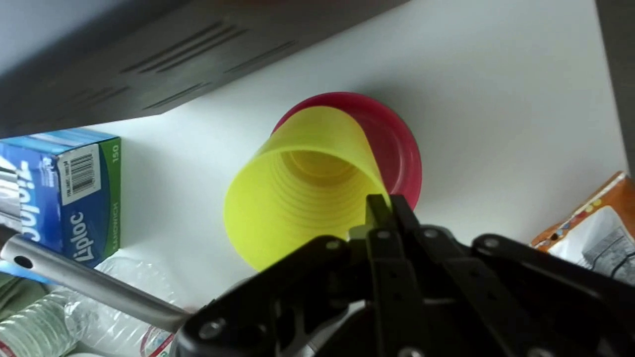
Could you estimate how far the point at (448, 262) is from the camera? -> about 10.5 cm
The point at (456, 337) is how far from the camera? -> about 8.5 cm
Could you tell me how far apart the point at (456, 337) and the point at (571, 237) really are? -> about 23.0 cm
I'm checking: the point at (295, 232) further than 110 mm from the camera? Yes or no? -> yes
